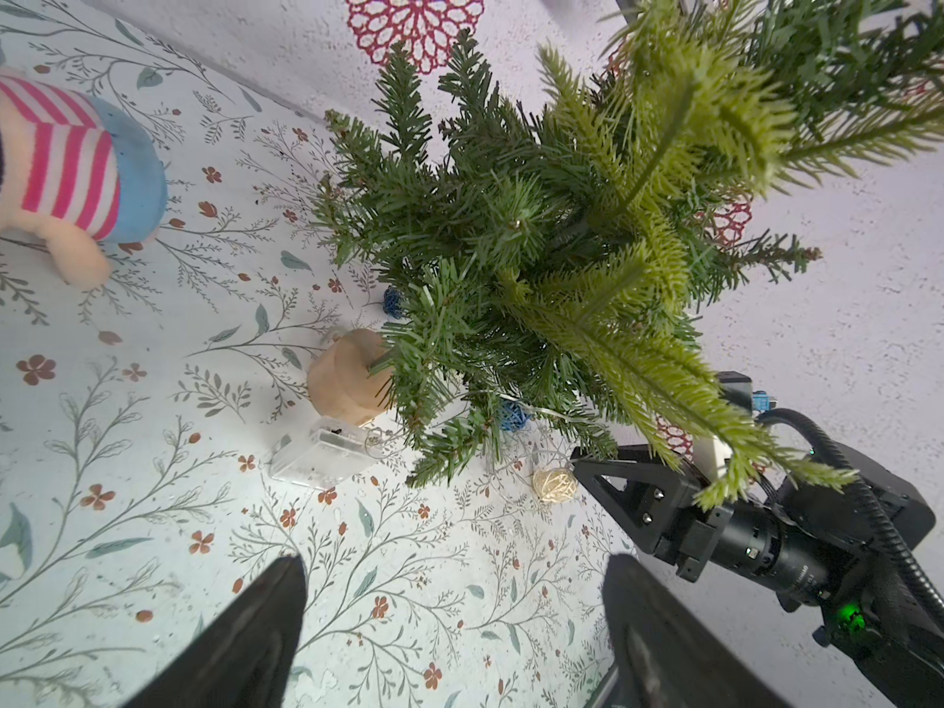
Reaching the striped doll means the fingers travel 23.3 centimeters to the left, 7.8 centimeters up and 17.7 centimeters forward.
